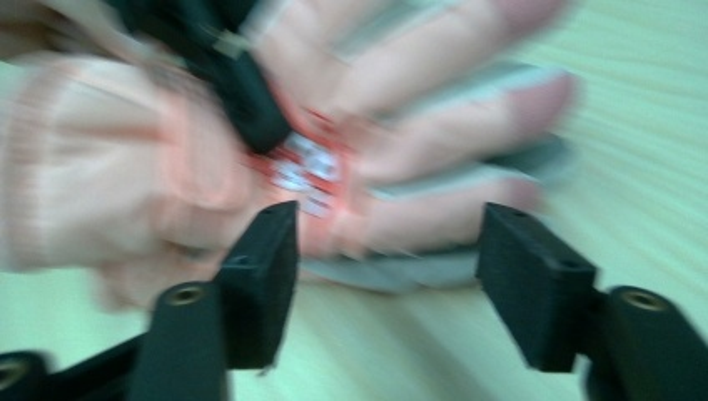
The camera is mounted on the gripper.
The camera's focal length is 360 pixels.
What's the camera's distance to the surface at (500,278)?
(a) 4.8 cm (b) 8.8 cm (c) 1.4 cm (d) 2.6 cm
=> b
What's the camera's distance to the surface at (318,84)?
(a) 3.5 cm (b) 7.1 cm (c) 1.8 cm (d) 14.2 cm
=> d
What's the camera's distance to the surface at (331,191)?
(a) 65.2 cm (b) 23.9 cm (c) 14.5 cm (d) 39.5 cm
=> c
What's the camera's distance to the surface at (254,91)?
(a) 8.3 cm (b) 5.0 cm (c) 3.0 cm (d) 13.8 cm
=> d
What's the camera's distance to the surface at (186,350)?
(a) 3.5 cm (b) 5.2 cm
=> b
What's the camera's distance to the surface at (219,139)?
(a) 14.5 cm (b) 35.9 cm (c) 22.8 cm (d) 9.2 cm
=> a
